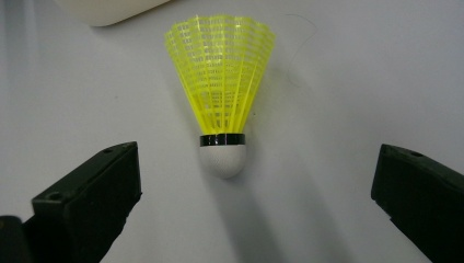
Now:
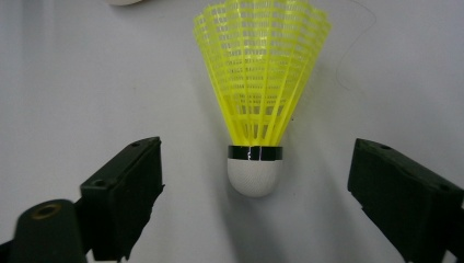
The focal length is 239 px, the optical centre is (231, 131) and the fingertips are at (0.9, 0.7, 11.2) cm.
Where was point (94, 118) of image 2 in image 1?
[80, 127]
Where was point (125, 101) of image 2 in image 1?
[108, 109]
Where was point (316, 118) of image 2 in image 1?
[274, 112]
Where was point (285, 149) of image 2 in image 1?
[247, 136]
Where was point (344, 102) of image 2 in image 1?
[295, 97]
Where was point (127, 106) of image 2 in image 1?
[110, 114]
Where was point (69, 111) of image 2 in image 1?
[55, 121]
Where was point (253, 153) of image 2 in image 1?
[219, 139]
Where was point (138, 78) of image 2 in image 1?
[119, 88]
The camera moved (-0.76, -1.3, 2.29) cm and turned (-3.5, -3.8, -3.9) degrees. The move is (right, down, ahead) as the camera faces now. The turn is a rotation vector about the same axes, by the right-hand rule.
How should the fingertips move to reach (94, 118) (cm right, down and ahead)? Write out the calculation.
Match in image 1: (80, 127)
Lens distortion: small
With the camera's turn undone = (80, 127) rotated by (3.5, 3.8, 3.9) degrees = (102, 103)
Shift in y = 103 - 118 = -15 px
Pixels from centre = 103 - 131 = -28 px
Depth = (focal length * move down - pixels from centre * move ahead) / shift = (239 * (-1.3) - (-28) * 2.29) / (-15) = (-310.7 - (-64.12)) / (-15) = -246.58 / (-15) = 16.4 cm
Right of the camera = (x - centre x) * depth / focal length = (94 - 231) * 16.4 / 239 = -9.4 cm
Down from the camera = (y - centre y) * depth / focal length = (118 - 131) * 16.4 / 239 = -0.9 cm
Offset = (right, down, depth) - fingertips = (-9.4, -0.9, 16.4) - (0.9, 0.7, 11.2) = (-10.3, -1.6, 5.2) cm
If I closed now, would that point be between the fingertips? no
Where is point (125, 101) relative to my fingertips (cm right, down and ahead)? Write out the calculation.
Match in image 1: (108, 109)
Lens distortion: small
With the camera's turn undone = (108, 109) rotated by (3.5, 3.8, 3.9) degrees = (129, 87)
Shift in y = 87 - 101 = -14 px
Pixels from centre = 87 - 131 = -44 px
Depth = (focal length * move down - pixels from centre * move ahead) / shift = (239 * (-1.3) - (-44) * 2.29) / (-14) = (-310.7 - (-100.76)) / (-14) = -209.94 / (-14) = 15.0 cm
Right of the camera = (x - centre x) * depth / focal length = (125 - 231) * 15.0 / 239 = -6.7 cm
Down from the camera = (y - centre y) * depth / focal length = (101 - 131) * 15.0 / 239 = -1.9 cm
Offset = (right, down, depth) - fingertips = (-6.7, -1.9, 15.0) - (0.9, 0.7, 11.2) = (-7.6, -2.6, 3.8) cm
If I closed now, would that point be between the fingertips? no
